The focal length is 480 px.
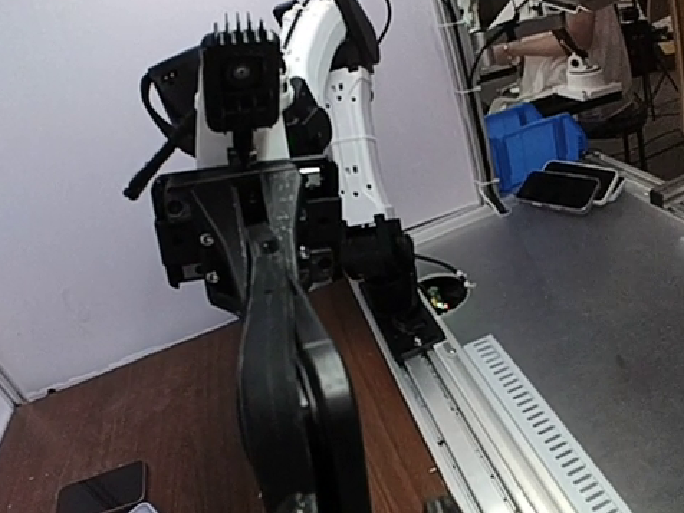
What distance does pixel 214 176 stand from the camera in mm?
236

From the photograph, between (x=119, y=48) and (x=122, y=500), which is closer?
(x=122, y=500)

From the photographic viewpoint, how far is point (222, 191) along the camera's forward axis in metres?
0.223

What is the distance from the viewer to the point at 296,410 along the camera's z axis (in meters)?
0.090

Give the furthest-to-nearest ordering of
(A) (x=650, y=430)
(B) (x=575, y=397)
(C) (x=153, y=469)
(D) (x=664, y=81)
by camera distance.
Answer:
1. (D) (x=664, y=81)
2. (C) (x=153, y=469)
3. (B) (x=575, y=397)
4. (A) (x=650, y=430)

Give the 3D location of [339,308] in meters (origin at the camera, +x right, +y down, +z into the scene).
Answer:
(-0.003, 0.077, 0.724)

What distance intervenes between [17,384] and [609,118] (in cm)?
169.5

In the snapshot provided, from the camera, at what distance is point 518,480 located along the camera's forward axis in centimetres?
38.6

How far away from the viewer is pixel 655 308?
1.624 ft

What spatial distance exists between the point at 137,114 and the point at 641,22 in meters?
3.788

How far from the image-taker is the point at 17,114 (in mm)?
636

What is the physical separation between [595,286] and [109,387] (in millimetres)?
764

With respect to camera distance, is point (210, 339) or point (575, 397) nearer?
point (575, 397)

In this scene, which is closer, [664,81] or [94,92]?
[94,92]

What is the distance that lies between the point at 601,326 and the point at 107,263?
75.7cm

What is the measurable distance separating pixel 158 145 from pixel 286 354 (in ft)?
2.279

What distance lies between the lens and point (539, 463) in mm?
392

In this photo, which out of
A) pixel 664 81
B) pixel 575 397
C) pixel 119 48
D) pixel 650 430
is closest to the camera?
pixel 650 430

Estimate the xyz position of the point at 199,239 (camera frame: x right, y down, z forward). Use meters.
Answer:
(-0.073, -0.009, 0.241)

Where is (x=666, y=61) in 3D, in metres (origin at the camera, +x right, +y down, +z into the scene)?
(2.641, -1.634, 3.143)

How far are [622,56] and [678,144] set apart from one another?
1.693 metres

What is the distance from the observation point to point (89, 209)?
0.724 m

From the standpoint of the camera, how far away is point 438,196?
0.835 metres
